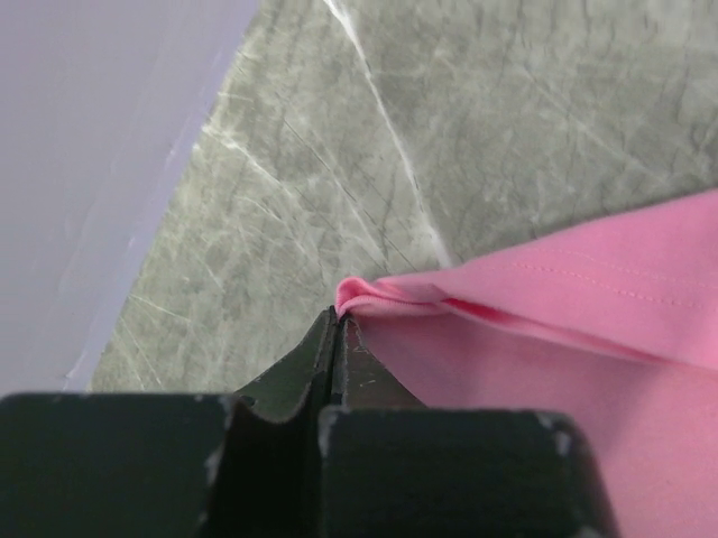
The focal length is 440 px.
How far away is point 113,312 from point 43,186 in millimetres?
80

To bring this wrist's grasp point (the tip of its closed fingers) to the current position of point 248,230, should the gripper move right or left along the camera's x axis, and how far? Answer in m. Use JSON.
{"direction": "left", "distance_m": 0.039}

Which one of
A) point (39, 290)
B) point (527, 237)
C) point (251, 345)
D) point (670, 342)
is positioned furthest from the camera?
point (39, 290)

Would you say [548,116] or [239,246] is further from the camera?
[239,246]

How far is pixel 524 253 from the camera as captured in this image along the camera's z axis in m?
0.13

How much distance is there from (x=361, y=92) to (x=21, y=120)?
0.612ft

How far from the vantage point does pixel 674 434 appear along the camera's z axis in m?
0.12

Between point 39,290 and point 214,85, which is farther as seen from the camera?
point 39,290

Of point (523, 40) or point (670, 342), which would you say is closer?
point (670, 342)

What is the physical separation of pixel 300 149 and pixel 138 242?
93mm

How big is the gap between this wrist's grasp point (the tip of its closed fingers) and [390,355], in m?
0.02

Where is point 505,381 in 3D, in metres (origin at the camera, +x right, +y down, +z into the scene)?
(0.046, 0.034, 0.136)

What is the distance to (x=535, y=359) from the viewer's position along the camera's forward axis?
0.435 ft

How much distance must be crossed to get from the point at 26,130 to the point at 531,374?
264mm

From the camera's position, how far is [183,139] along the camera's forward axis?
7.66 inches

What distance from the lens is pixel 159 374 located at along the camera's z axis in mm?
196

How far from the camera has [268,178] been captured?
6.95 inches

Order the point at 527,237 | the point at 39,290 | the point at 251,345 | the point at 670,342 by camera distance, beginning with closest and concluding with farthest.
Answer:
the point at 670,342 → the point at 527,237 → the point at 251,345 → the point at 39,290

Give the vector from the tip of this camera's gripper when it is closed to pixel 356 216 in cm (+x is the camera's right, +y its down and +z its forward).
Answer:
(0.5, -3.8, 1.1)

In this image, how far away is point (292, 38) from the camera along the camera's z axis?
174 millimetres

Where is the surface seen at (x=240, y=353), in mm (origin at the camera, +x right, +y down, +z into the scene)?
(-48, 33, 179)

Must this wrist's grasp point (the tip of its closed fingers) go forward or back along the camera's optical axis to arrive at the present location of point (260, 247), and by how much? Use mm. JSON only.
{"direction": "forward", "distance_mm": 28}

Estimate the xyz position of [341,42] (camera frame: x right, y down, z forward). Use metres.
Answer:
(-0.006, -0.087, 0.166)

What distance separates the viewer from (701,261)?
116 mm

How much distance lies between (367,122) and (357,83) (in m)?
0.02

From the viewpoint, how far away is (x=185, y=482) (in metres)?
0.03
